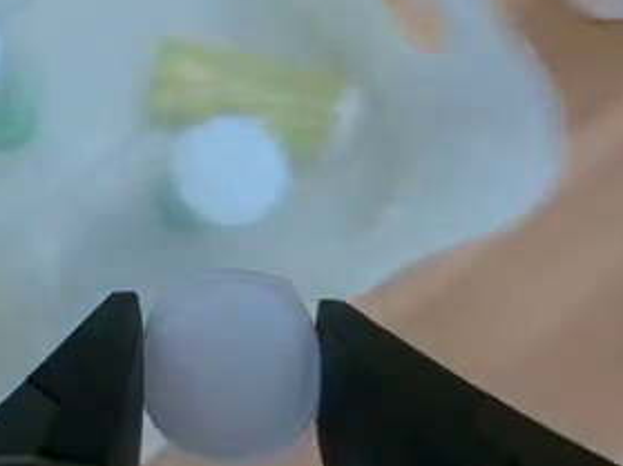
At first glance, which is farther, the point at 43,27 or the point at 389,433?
the point at 43,27

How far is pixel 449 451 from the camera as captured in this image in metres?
0.065

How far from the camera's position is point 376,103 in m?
0.258

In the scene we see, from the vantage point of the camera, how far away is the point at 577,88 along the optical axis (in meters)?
0.280

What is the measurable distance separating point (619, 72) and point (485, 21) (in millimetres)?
53

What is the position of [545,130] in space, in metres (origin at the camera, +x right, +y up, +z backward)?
(0.082, 0.037, -0.277)

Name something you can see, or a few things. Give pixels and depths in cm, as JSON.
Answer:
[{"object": "small bottle", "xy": [231, 369], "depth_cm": 9.9}]

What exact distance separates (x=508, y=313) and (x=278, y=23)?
129mm

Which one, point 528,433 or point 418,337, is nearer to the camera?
point 528,433

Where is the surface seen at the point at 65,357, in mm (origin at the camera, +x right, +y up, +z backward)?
(-28, -14, -79)

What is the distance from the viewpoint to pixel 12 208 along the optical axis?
0.224 m

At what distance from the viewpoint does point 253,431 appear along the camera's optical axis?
0.325 feet

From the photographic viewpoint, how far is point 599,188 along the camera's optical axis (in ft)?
0.922

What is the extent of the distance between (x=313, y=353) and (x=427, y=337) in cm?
16.5

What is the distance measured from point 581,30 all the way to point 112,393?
256 mm

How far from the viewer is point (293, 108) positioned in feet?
0.818

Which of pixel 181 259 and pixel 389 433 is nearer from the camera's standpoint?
pixel 389 433

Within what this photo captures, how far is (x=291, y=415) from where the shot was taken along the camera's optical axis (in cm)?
10.0
